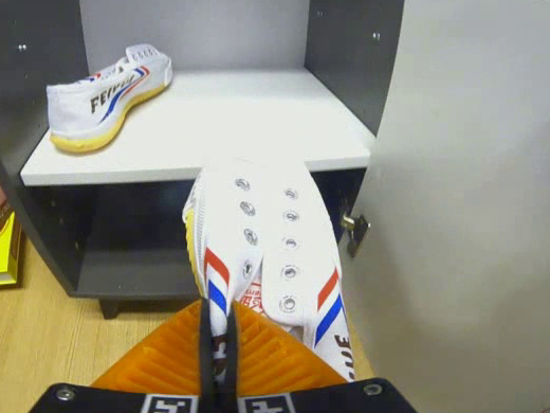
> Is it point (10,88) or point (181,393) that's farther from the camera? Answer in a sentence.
Of the two, point (10,88) and point (181,393), the farther is point (10,88).
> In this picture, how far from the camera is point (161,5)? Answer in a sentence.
From where the picture was taken, point (161,5) is about 38.2 cm away.
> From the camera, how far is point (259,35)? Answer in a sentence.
Looking through the camera, point (259,35) is about 44.9 cm away.
